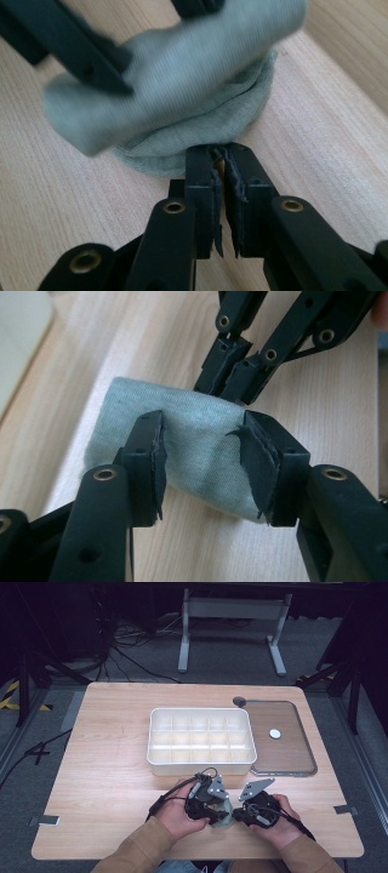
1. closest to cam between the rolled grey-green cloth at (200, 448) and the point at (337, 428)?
The rolled grey-green cloth at (200, 448) is nearer.
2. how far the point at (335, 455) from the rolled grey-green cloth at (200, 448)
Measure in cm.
Around 9.4 centimeters, point to point.
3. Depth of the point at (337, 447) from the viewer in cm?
It's 15.6 centimeters away.
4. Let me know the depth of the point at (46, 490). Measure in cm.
About 13.5 centimeters.
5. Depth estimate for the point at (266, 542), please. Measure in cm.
Approximately 13.5 centimeters.
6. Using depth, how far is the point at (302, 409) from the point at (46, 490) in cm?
I get 15.3 centimeters.
